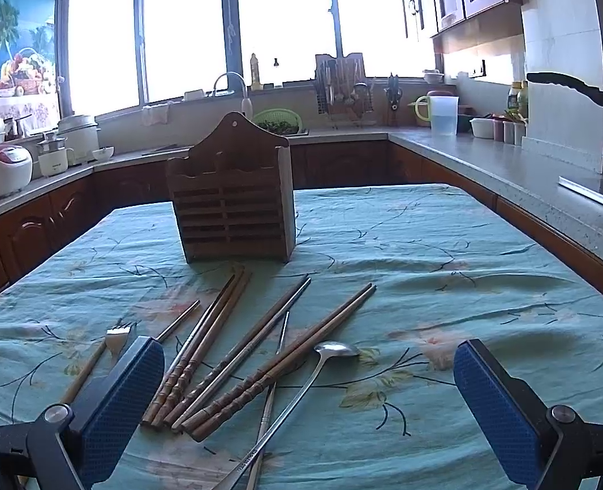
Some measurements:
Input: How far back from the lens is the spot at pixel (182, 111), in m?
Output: ~2.059 m.
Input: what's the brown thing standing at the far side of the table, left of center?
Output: It's a wooden holder with a slatted front and a curved, peaked back.
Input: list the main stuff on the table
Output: chopsticks, spoon, fork, wooden holder, tablecloth
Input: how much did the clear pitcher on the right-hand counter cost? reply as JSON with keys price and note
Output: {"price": null, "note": "can't tell the price from a photo"}
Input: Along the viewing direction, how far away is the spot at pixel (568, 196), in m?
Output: ~0.398 m.
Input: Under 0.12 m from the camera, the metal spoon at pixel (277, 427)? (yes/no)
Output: No.
